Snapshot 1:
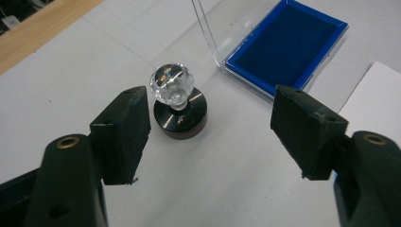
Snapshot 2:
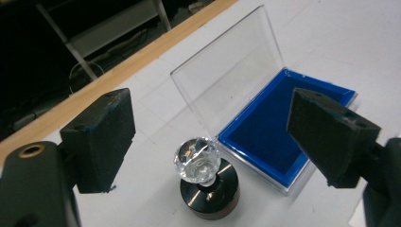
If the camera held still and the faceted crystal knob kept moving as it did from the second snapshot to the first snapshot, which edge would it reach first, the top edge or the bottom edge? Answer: the top edge
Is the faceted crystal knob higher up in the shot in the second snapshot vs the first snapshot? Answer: no
